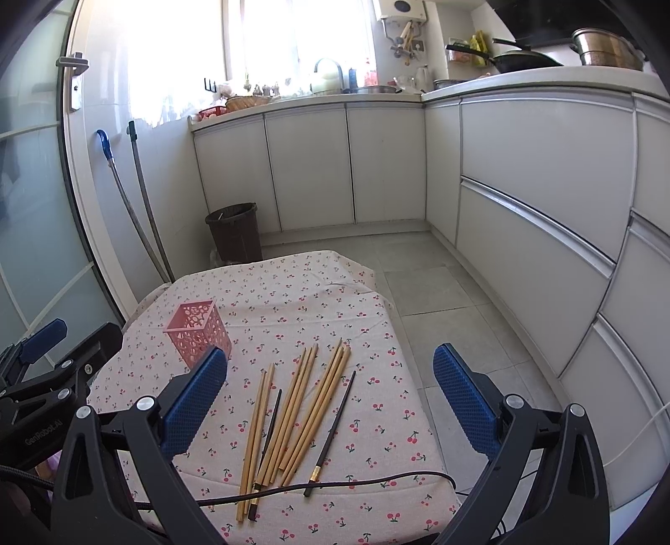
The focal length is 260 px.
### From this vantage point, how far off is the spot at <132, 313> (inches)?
21.7

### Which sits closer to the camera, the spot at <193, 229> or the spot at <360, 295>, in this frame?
spot at <360, 295>

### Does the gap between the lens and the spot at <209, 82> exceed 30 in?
Yes.

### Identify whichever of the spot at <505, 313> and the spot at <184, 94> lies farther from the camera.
spot at <184, 94>

